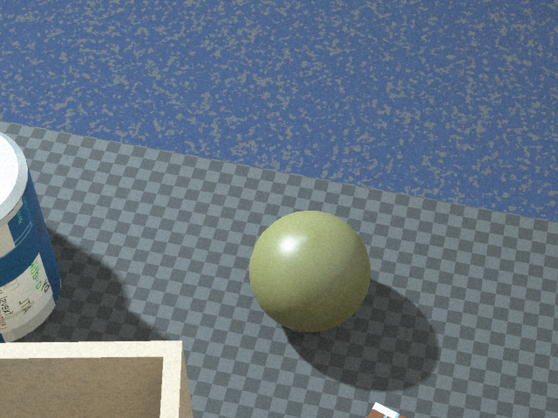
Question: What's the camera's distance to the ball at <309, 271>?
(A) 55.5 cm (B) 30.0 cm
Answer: A

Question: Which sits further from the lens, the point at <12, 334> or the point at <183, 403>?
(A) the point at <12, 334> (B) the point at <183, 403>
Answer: A

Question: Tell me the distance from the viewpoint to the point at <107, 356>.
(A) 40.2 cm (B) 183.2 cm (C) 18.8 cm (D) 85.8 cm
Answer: A

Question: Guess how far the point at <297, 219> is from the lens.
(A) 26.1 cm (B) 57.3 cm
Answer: B

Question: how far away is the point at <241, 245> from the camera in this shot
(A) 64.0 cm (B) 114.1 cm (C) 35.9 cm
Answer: A

